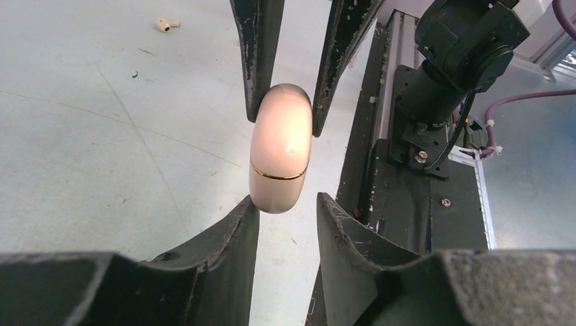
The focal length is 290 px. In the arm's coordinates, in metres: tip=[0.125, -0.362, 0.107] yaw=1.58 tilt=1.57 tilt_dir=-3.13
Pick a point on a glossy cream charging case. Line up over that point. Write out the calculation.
Glossy cream charging case: at (280, 145)
Spot straight below the gripper: (285, 198)
Gap right in the image ≈ -0.011 m
Gap up in the image ≈ -0.012 m, ignoring height (the point only appears above the landing spot because of the viewpoint)
Image right, in the arm's axes = (cos(yaw), sin(yaw)) = (cos(1.58), sin(1.58)) = (-0.009, 1.000)
Image up, in the arm's axes = (-sin(yaw), cos(yaw)) = (-1.000, -0.009)
Move = gap right · image right + gap up · image up = -0.011 · (-0.009, 1.000) + (-0.012) · (-1.000, -0.009) = (0.012, -0.011) m
Goal = tip + move = (0.125, -0.362) + (0.012, -0.011) = (0.137, -0.373) m
Length of the move = √(0.012² + (-0.011)²) = 0.016 m
Lined up before moving (within 0.02 m)? 0.016 < 0.02, so yes
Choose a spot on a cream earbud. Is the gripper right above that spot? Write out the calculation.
Cream earbud: at (164, 25)
Spot straight below the gripper: (285, 198)
Gap right in the image ≈ -0.149 m
Gap up in the image ≈ 0.302 m
Image right, in the arm's axes = (cos(yaw), sin(yaw)) = (cos(1.58), sin(1.58)) = (-0.009, 1.000)
Image up, in the arm's axes = (-sin(yaw), cos(yaw)) = (-1.000, -0.009)
Move = gap right · image right + gap up · image up = -0.149 · (-0.009, 1.000) + 0.302 · (-1.000, -0.009) = (-0.301, -0.152) m
Goal = tip + move = (0.125, -0.362) + (-0.301, -0.152) = (-0.176, -0.514) m
Length of the move = √((-0.301)² + (-0.152)²) = 0.337 m
Lined up (within 0.02 m)? 0.337 ≥ 0.02, so no
